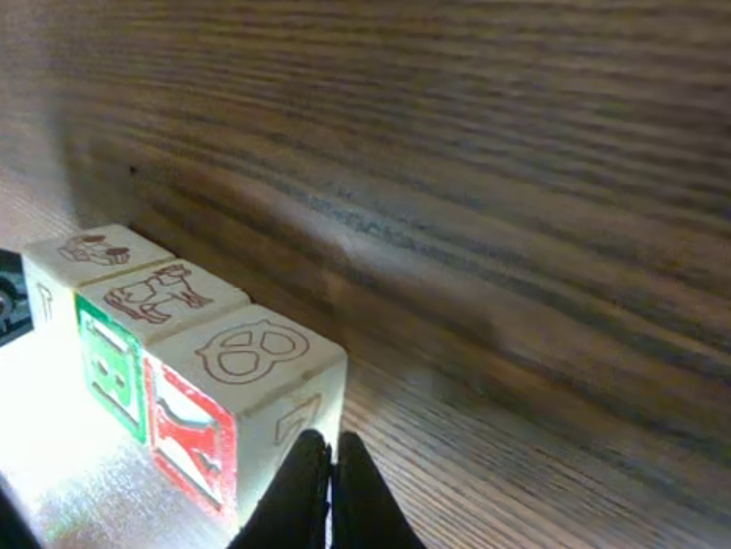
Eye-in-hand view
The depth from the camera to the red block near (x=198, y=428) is 9.4 cm.
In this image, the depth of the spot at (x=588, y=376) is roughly 7.9 cm.
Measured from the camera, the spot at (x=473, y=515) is 10.0 cm away.
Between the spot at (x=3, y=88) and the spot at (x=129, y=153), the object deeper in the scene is the spot at (x=3, y=88).
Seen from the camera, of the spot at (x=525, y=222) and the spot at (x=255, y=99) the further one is the spot at (x=255, y=99).
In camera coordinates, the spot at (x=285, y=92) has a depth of 10.0 cm.
